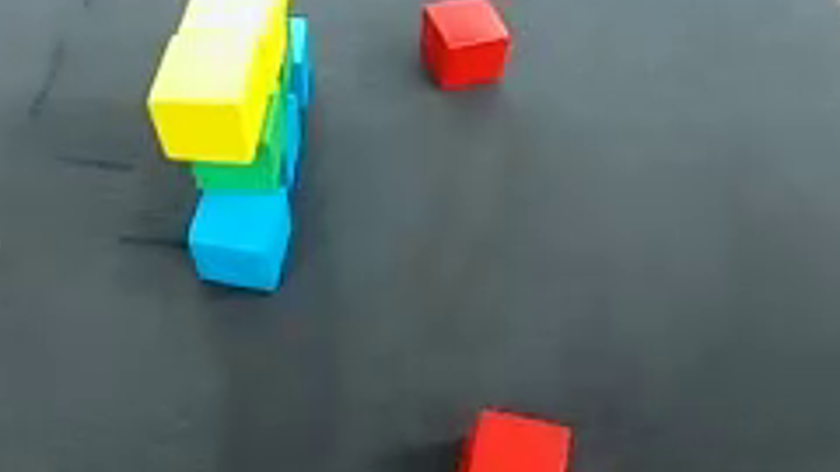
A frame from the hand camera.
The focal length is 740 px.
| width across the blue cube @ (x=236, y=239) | 35 millimeters. |
